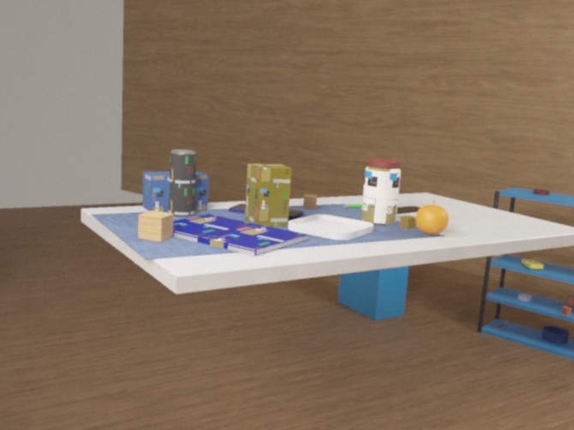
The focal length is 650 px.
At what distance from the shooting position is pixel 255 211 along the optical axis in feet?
4.157

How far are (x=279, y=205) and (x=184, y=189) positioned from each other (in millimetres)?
199

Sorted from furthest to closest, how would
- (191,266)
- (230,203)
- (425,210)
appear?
(230,203)
(425,210)
(191,266)

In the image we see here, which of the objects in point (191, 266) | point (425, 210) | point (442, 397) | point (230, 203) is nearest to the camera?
point (191, 266)

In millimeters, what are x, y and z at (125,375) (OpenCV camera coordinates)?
(-617, 617, 2464)

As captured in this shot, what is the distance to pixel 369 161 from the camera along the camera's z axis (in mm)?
1361

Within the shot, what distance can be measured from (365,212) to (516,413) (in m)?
1.419

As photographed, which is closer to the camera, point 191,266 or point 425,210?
point 191,266

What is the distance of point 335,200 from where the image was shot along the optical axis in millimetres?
1653

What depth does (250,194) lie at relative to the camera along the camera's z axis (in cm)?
128.6

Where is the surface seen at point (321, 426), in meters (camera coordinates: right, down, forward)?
(0.117, 0.716, 2.200)

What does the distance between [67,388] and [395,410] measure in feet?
3.904

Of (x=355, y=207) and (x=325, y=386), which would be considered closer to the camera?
(x=355, y=207)

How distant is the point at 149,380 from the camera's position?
2443mm

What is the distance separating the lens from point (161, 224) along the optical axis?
1.101 metres

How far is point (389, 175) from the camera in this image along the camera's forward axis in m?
1.342

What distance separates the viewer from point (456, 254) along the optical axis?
1234mm

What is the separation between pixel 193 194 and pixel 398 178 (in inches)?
16.82

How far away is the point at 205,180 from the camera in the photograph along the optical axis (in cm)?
139.1

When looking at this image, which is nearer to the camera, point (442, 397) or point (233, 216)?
point (233, 216)

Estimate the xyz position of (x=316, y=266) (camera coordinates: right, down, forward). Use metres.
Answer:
(0.048, 0.084, 1.059)

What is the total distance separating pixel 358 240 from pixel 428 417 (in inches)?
52.50

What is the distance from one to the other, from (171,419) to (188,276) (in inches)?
54.92
